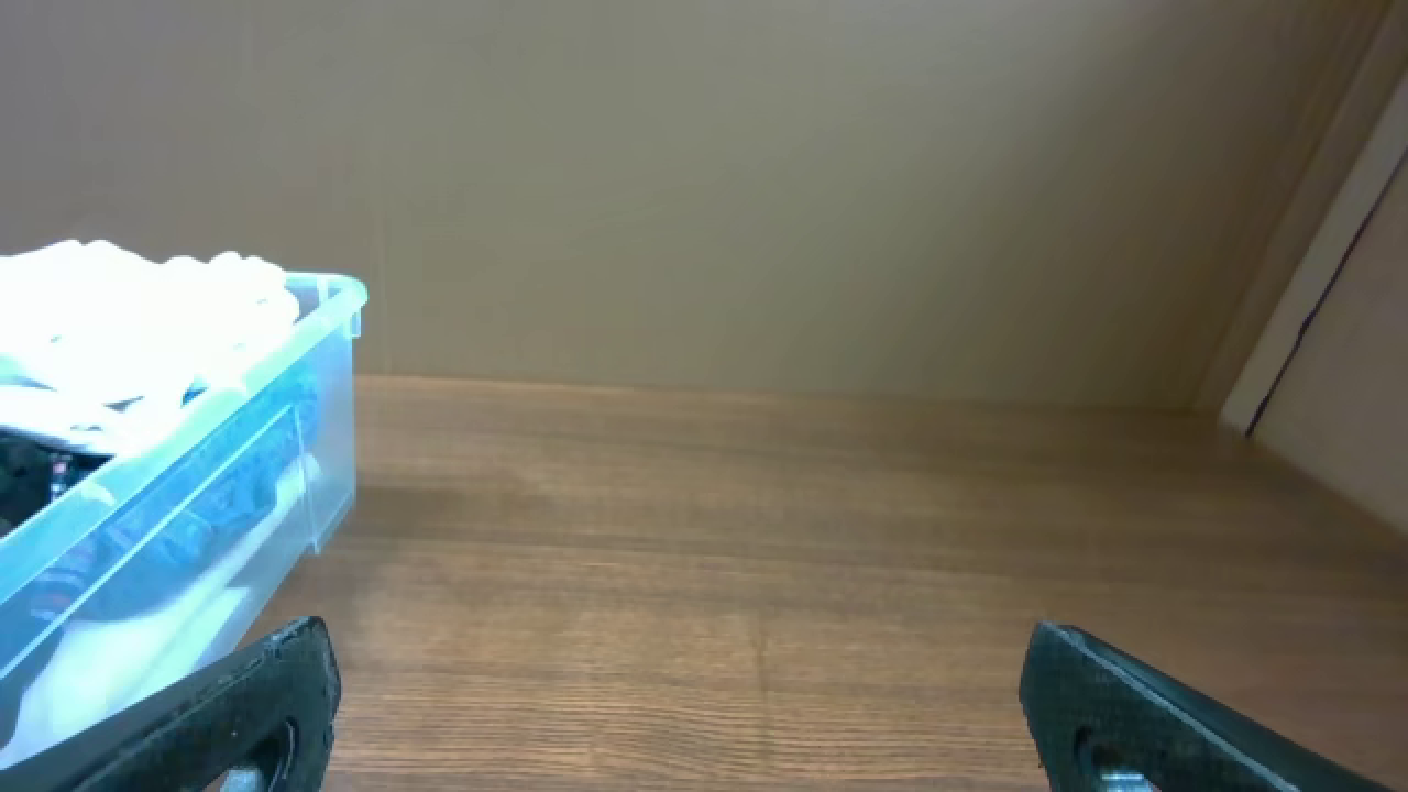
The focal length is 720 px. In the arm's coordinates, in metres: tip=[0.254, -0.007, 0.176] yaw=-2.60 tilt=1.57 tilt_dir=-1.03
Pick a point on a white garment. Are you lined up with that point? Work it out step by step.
White garment: pixel (128, 331)
Spot straight below the gripper: below the image
Gap right in the image ≈ -0.254 m
Gap up in the image ≈ 0.229 m
Image right, in the arm's axes = (cos(yaw), sin(yaw)) = (cos(-2.60), sin(-2.60)) = (-0.857, -0.516)
Image up, in the arm's axes = (-sin(yaw), cos(yaw)) = (0.516, -0.857)
Move = gap right · image right + gap up · image up = -0.254 · (-0.857, -0.516) + 0.229 · (0.516, -0.857) = (0.336, -0.065) m
Goal = tip + move = (0.254, -0.007) + (0.336, -0.065) = (0.590, -0.072) m
Distance to move = √(0.336² + (-0.065)²) = 0.342 m
Lined up (within 0.02 m)? 0.342 ≥ 0.02, so no
